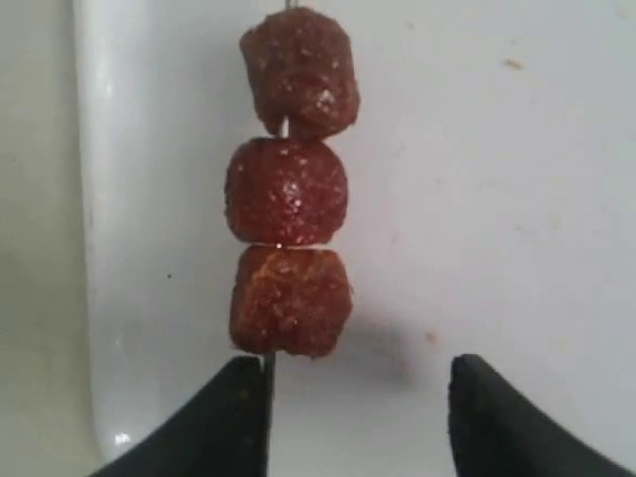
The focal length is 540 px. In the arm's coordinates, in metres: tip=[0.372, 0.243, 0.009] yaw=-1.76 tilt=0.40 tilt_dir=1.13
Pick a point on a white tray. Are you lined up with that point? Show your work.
White tray: at (524, 231)
Where the gripper would land: (391, 353)
Offset right in the picture ≈ 0.030 m
Offset up in the picture ≈ 0.035 m
Picture right, in the arm's axes = (cos(yaw), sin(yaw)) = (cos(-1.76), sin(-1.76)) = (-0.188, -0.982)
Picture up, in the arm's axes = (-sin(yaw), cos(yaw)) = (0.982, -0.188)
Move = offset right * picture right + offset up * picture up = 0.030 * (-0.188, -0.982) + 0.035 * (0.982, -0.188) = (0.029, -0.036) m
Target = tip + move = (0.372, 0.243) + (0.029, -0.036) = (0.401, 0.207) m
Distance to move = sqrt(0.029^2 + (-0.036)^2) = 0.046 m
Lined up (within 0.02 m)? 0.046 >= 0.02, so no
